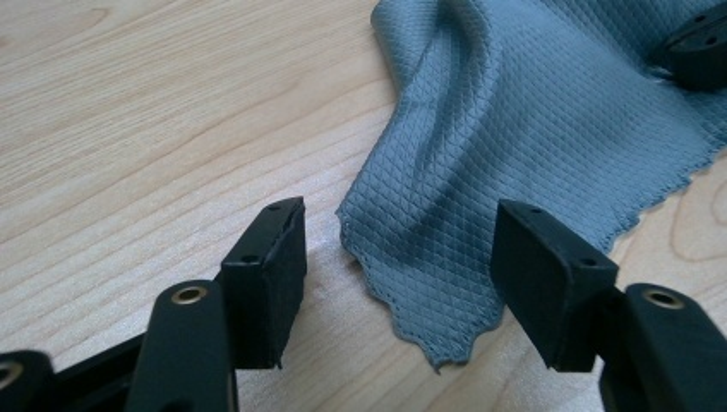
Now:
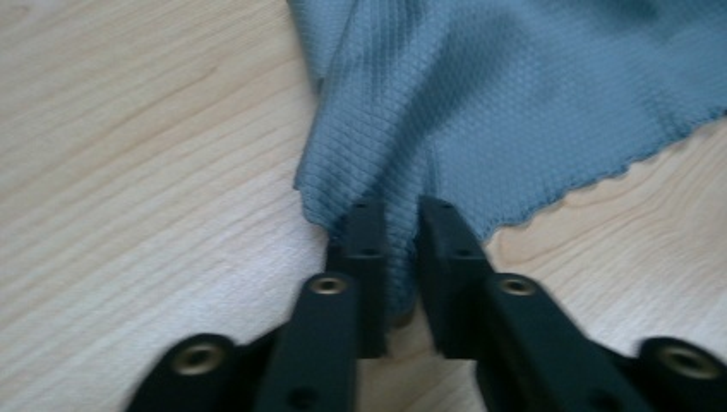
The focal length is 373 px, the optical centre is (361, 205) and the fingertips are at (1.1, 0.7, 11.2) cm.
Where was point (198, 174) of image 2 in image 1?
[282, 191]
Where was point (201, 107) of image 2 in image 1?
[283, 122]
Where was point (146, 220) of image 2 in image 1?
[227, 237]
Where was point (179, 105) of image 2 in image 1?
[260, 119]
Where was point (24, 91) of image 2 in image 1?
[102, 93]
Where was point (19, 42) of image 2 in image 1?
[98, 43]
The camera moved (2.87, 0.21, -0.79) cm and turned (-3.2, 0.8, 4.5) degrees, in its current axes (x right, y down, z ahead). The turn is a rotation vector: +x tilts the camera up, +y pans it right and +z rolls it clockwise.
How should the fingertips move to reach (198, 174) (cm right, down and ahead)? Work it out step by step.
Match in image 1: (282, 191)
Lens distortion: small
Corrected for the turn = (282, 191) rotated by (3.2, -0.8, -4.5) degrees = (275, 177)
Shift in x = 275 - 198 = 77 px
Pixels from centre = 275 - 361 = -86 px
Depth = (focal length · move right - pixels from centre · move ahead) / shift = (373 · 2.87 - (-86) · (-0.79)) / 77 = (1070.51 - 67.94) / 77 = 1002.57 / 77 = 13.0 cm
Right of the camera = (x - centre x) · depth / focal length = (198 - 361) · 13.0 / 373 = -5.7 cm
Down from the camera = (y - centre y) · depth / focal length = (174 - 205) · 13.0 / 373 = -1.1 cm
From the fingertips = (right, down, depth) - fingertips = (-5.7, -1.1, 13.0) - (1.1, 0.7, 11.2) = (-6.8, -1.8, 1.8) cm
Between the fingers? no
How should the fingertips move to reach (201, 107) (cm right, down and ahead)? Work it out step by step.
Match in image 1: (283, 122)
Lens distortion: small
Corrected for the turn = (283, 122) rotated by (3.2, -0.8, -4.5) degrees = (269, 106)
Shift in x = 269 - 201 = 68 px
Pixels from centre = 269 - 361 = -92 px
Depth = (focal length · move right - pixels from centre · move ahead) / shift = (373 · 2.87 - (-92) · (-0.79)) / 68 = (1070.51 - 72.68) / 68 = 997.83 / 68 = 14.7 cm
Right of the camera = (x - centre x) · depth / focal length = (201 - 361) · 14.7 / 373 = -6.3 cm
Down from the camera = (y - centre y) · depth / focal length = (107 - 205) · 14.7 / 373 = -3.9 cm
From the fingertips = (right, down, depth) - fingertips = (-6.3, -3.9, 14.7) - (1.1, 0.7, 11.2) = (-7.4, -4.6, 3.5) cm
Between the fingers? no
